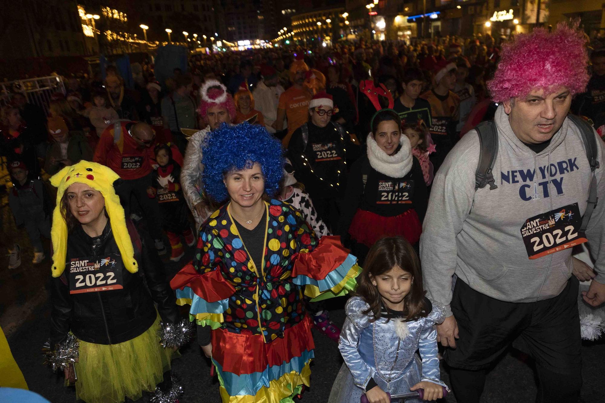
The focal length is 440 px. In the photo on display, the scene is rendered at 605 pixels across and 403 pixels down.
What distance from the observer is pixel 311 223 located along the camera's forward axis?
4324 millimetres

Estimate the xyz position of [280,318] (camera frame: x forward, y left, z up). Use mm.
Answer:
(2771, 137, -737)

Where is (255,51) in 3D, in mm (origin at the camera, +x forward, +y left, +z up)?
(61688, 6652, 21125)

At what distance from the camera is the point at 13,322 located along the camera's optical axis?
4.98m

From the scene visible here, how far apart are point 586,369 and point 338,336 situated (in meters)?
2.04

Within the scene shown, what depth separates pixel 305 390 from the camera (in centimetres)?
362

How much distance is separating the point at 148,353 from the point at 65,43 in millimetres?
48085

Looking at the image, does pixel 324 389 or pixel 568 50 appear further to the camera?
pixel 324 389

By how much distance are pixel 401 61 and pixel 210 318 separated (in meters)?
16.7

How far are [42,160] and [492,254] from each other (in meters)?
7.17

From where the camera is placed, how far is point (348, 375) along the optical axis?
111 inches

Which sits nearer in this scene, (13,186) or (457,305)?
(457,305)

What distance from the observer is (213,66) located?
108 ft

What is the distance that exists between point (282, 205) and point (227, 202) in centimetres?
69

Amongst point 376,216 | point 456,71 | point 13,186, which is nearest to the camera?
point 376,216

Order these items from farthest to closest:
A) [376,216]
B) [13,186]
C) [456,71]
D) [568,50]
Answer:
[456,71]
[13,186]
[376,216]
[568,50]

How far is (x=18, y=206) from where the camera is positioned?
21.2 ft

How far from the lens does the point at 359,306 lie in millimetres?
2635

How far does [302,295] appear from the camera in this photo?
302 cm

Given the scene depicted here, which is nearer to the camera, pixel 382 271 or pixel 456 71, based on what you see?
pixel 382 271

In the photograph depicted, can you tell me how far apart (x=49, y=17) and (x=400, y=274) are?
146 ft

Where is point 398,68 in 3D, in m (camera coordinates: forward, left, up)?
(15.02, -3.29, 4.57)

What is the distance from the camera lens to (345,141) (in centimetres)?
533
